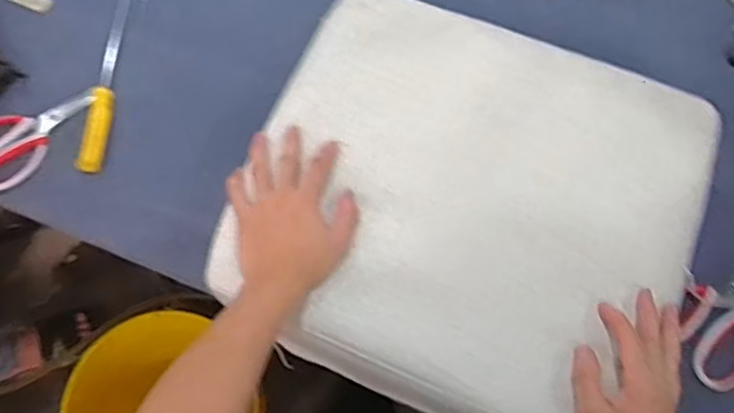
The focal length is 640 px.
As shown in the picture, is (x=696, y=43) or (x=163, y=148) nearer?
(x=163, y=148)

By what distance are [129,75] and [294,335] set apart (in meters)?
0.44

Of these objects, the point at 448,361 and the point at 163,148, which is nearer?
the point at 448,361

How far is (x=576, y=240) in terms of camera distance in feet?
2.24

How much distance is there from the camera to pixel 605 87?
29.45 inches

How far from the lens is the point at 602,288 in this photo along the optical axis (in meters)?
0.66

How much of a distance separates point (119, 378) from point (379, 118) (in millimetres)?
701

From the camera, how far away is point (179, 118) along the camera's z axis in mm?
787

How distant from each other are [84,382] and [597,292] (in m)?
0.86

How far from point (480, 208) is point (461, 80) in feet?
0.52

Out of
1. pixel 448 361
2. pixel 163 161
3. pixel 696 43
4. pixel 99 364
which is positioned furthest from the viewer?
pixel 99 364

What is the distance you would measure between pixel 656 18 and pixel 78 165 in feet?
2.69

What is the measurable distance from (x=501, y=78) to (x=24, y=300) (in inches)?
52.80

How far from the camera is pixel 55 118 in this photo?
2.661 feet

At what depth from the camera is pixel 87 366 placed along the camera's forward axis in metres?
1.09

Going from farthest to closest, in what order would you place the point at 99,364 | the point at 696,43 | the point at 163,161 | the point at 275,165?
the point at 99,364, the point at 696,43, the point at 163,161, the point at 275,165

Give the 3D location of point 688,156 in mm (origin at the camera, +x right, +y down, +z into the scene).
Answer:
(355, -55, 729)

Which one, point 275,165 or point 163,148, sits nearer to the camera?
point 275,165

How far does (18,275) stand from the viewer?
1544mm

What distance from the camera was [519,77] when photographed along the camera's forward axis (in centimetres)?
76.0

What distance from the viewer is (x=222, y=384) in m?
0.45

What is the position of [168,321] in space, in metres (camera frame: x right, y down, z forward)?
(-0.366, 0.212, 1.151)

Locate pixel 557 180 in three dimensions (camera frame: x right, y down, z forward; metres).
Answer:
(0.207, -0.028, 0.710)
